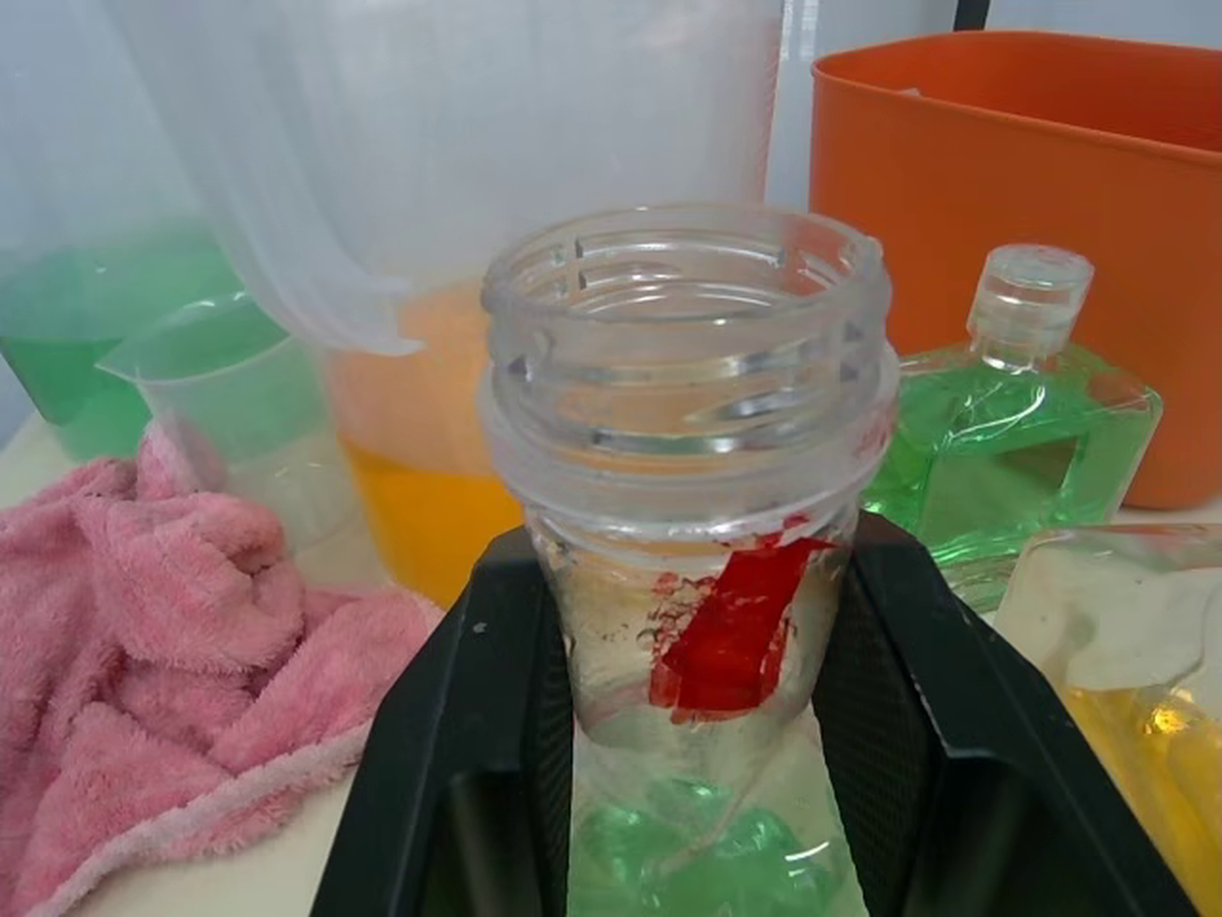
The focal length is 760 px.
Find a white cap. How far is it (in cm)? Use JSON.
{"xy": [1033, 287], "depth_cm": 22.5}
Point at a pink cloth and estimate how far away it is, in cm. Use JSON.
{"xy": [188, 688], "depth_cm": 23.8}
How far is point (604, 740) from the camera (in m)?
0.08
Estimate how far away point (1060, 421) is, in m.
0.23
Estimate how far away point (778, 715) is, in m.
0.08
